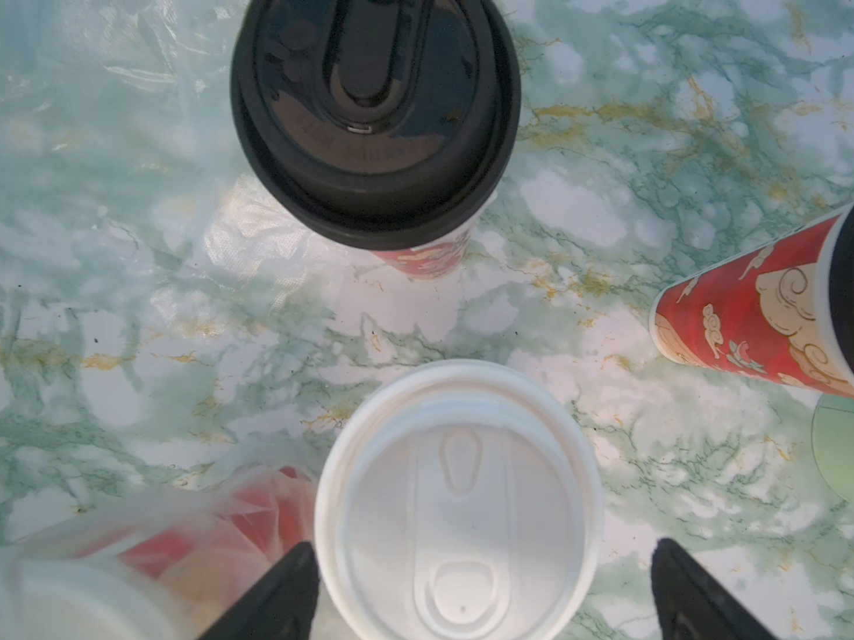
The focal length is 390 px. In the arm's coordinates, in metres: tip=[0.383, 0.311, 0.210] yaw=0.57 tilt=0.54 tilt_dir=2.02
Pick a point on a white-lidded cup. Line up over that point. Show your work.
White-lidded cup: pixel (461, 495)
Where the gripper would land: (472, 537)
Error right in the image ≈ -0.003 m
Error up in the image ≈ 0.012 m
Image right, in the arm's axes = (cos(yaw), sin(yaw)) = (cos(0.57), sin(0.57)) = (0.842, 0.540)
Image up, in the arm's axes = (-sin(yaw), cos(yaw)) = (-0.540, 0.842)
Move = error right × image right + error up × image up = -0.003 × (0.842, 0.540) + 0.012 × (-0.540, 0.842) = (-0.009, 0.008) m
Goal = tip + move = (0.383, 0.311) + (-0.009, 0.008) = (0.374, 0.319) m
Length of the move = √((-0.009)² + 0.008²) = 0.012 m
Lined up before the move (within 0.02 m)? 0.012 < 0.02, so yes
